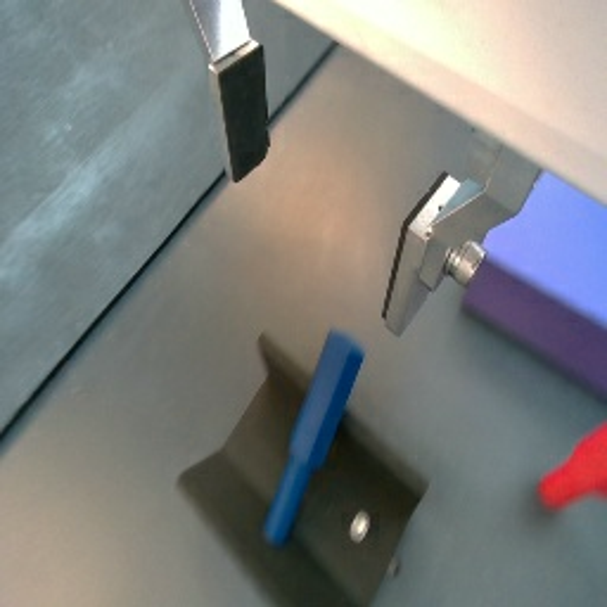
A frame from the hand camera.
| the spot at pixel (285, 548) camera depth | 21.8 cm |
| camera range to the spot at pixel (41, 420) | 28.9 cm |
| nearest pick (the spot at pixel (181, 328), the spot at pixel (224, 510)) | the spot at pixel (224, 510) |
| farther one between the spot at pixel (435, 492) and the spot at pixel (250, 380) | the spot at pixel (250, 380) |
| depth reading for the spot at pixel (449, 513) | 23.3 cm |
